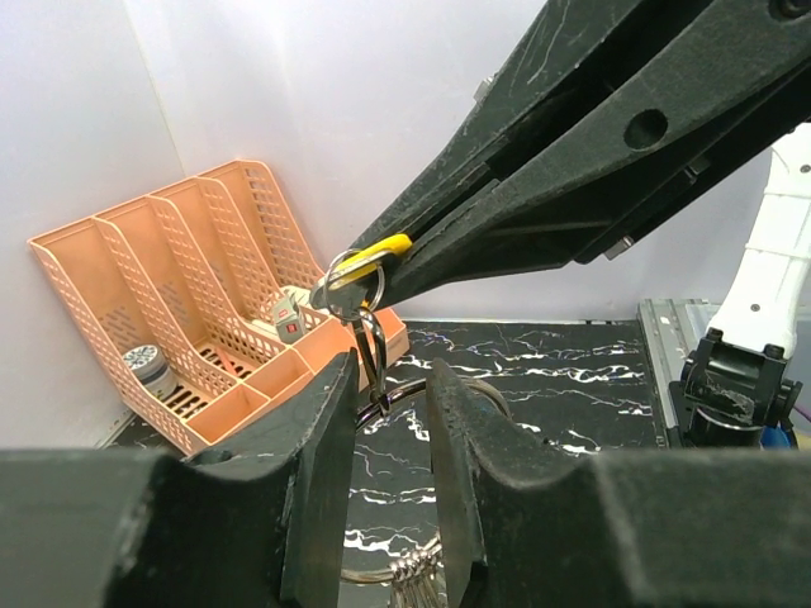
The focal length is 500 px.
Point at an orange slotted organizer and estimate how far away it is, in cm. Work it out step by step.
Position in the image: (179, 269)
Opposite edges: (95, 355), (307, 246)
Size in the image = sqrt((307 - 95)**2 + (355 - 246)**2) = 238 px
Real size ~ 34.3 cm
Depth = focal length * real size / size in the image = 500 * 34.3 / 238 = 72.1 cm
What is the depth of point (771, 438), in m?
0.47
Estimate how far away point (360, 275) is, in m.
0.13
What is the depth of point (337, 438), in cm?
10.4
